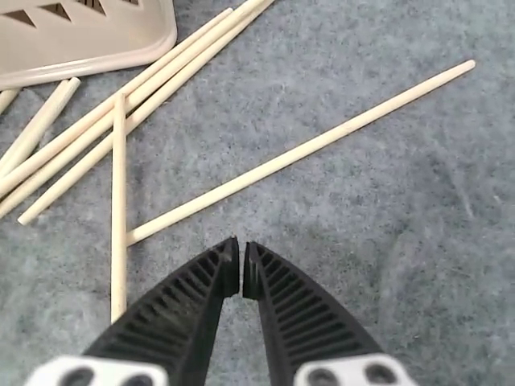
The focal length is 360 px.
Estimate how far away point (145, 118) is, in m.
0.181
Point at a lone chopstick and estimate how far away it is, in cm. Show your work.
Location: (306, 153)
Endpoints: (126, 240), (475, 63)
Apparent size = sqrt((475 - 126)^2 + (240 - 63)^2) = 391 px
True size: about 19.3 cm
Depth = focal length * true size / apparent size = 360 * 19.3 / 391 = 17.8 cm
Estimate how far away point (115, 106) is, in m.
0.180
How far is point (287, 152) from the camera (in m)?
0.171
